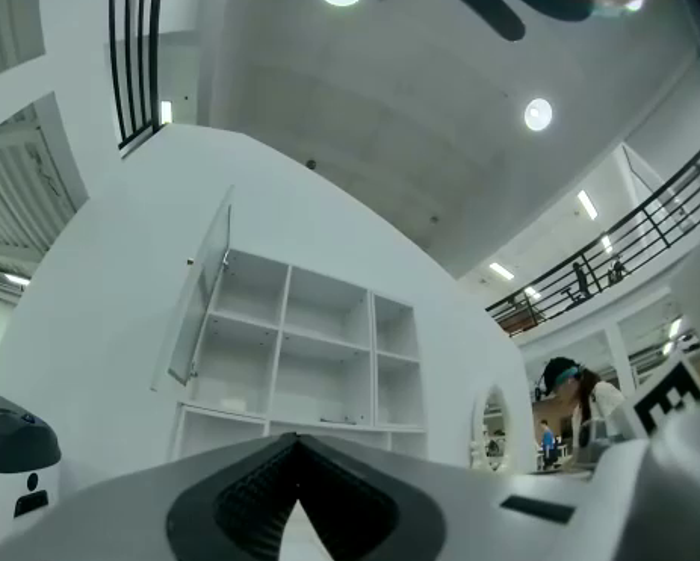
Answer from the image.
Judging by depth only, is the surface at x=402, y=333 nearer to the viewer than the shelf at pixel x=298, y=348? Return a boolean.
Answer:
false
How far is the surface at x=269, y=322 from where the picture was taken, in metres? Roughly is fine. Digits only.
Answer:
1.04
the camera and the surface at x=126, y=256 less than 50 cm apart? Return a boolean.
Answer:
false
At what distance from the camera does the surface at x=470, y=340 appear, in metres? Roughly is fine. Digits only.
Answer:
1.84
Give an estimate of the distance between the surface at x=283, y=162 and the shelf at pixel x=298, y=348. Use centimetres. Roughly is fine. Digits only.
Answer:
192
